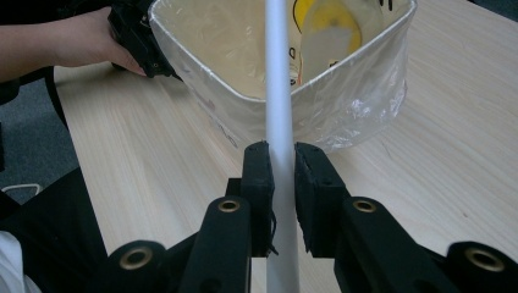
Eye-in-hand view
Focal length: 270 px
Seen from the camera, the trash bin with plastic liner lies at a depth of 28.0 centimeters.
